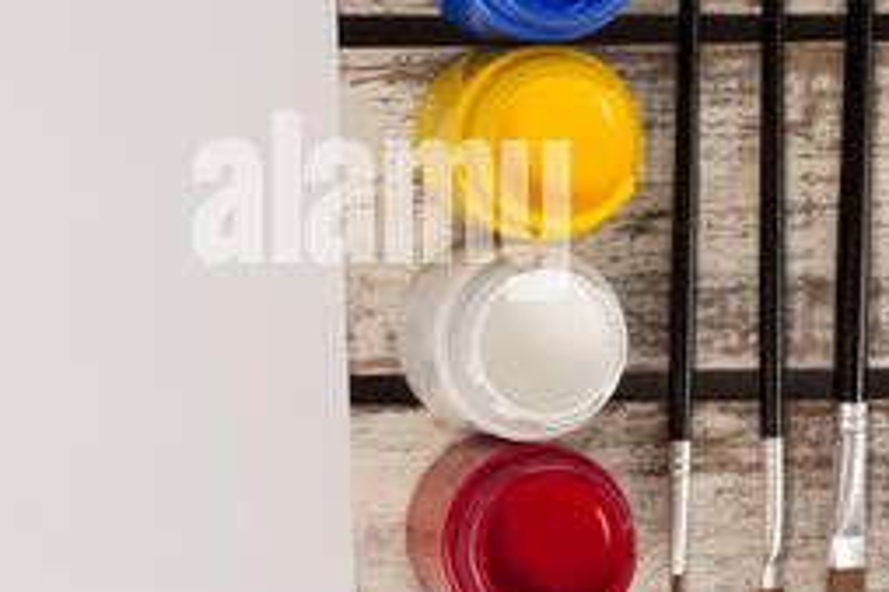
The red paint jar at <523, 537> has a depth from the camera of 14 in.
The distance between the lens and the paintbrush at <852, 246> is 15 in.
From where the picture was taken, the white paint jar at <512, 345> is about 14 in away.
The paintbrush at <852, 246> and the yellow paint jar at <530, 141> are 3 in apart.
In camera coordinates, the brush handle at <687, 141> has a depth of 15 in.
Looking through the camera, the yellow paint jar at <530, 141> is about 14 in away.
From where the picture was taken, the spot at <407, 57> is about 16 in away.
